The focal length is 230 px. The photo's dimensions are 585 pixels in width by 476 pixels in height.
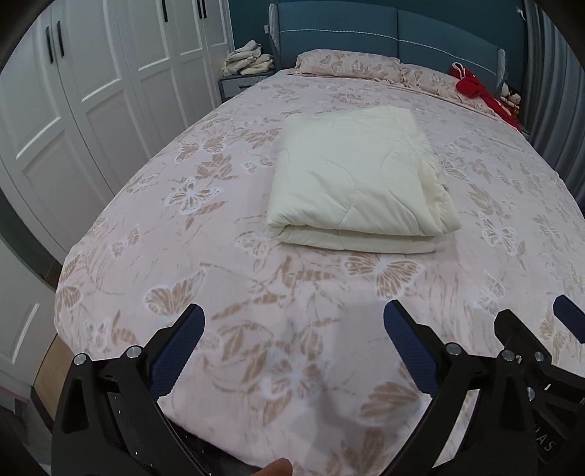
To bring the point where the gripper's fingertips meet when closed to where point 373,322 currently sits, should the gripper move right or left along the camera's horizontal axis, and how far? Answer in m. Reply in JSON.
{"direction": "right", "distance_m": 0.093}

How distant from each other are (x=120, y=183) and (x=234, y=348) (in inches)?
45.21

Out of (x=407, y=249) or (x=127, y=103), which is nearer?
(x=407, y=249)

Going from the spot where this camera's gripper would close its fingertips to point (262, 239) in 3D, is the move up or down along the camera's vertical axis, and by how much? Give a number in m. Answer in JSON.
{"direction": "up", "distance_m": 0.032}

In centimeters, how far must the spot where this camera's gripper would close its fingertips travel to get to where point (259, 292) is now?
14.5

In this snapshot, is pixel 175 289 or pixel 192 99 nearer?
pixel 175 289

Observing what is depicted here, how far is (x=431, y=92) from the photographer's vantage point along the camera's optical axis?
941mm

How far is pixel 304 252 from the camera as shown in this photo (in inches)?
11.97

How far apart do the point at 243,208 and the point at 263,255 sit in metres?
0.10

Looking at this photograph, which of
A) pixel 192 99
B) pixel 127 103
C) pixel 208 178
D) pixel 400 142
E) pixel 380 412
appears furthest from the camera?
pixel 192 99

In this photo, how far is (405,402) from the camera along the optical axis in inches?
6.52

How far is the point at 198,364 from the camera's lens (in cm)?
20.4

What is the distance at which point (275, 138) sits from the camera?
52.4 cm

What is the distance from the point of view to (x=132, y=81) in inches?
28.98

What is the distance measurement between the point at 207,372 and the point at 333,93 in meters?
1.01

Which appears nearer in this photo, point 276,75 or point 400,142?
point 400,142

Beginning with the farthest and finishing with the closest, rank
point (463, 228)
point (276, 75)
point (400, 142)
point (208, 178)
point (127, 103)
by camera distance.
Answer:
point (276, 75) → point (127, 103) → point (208, 178) → point (463, 228) → point (400, 142)

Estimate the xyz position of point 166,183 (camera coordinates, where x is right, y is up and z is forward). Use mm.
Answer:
(-274, 119, 429)

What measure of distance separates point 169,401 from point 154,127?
137.0 centimetres

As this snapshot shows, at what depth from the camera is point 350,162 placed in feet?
0.86

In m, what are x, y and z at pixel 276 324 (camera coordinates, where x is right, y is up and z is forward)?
(-0.018, -0.096, 0.238)

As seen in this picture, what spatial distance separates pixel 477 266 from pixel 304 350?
0.29m

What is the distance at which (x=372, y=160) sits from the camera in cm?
25.9

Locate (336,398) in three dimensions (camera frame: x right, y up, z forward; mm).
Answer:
(44, -160, 180)

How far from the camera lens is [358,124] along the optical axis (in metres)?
0.30

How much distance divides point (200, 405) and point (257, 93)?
3.472 feet

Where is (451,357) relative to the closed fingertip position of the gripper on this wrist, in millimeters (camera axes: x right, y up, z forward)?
(58, -9, -72)
